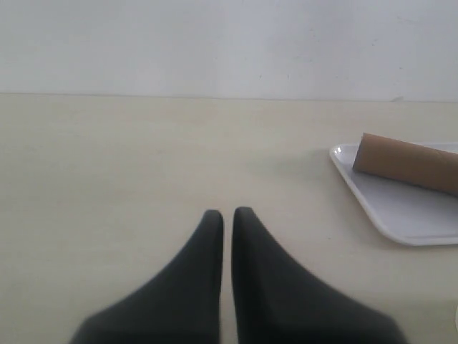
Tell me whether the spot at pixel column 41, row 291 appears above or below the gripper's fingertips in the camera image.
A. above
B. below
B

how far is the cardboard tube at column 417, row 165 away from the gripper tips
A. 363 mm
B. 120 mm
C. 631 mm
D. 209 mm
A

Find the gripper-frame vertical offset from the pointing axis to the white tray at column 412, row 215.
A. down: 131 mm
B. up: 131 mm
A

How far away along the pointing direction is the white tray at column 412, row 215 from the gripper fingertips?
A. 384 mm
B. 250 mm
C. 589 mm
B

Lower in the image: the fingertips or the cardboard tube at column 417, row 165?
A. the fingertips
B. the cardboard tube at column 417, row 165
A

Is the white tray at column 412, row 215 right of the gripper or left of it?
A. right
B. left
A

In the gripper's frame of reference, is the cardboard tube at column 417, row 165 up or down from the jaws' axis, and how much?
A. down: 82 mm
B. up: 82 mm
A

